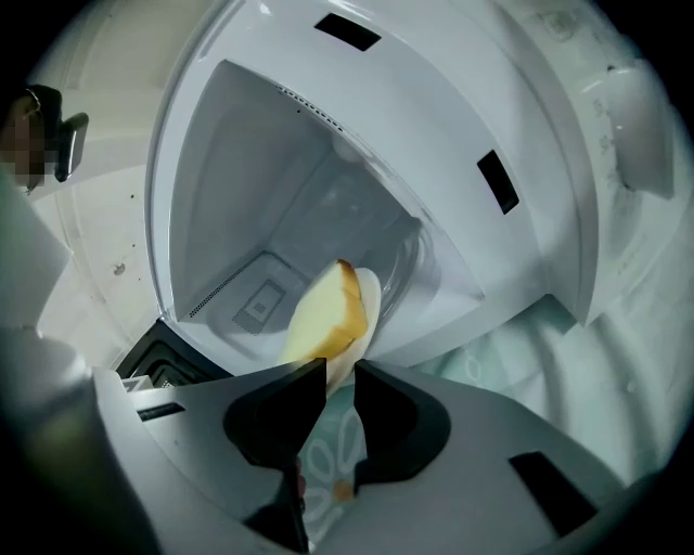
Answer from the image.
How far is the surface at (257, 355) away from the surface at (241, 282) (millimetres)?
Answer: 143 mm
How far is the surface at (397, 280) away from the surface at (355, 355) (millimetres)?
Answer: 78 mm
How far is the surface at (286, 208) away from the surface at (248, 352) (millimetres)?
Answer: 277 mm
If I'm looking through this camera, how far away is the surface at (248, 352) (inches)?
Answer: 8.7 in
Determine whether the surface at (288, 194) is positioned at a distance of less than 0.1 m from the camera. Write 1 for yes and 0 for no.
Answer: 0
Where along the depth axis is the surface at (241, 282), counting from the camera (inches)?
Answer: 11.4 in
